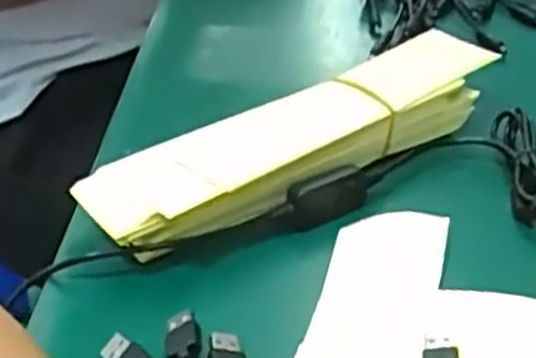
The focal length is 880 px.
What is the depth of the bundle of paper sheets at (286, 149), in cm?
47.3
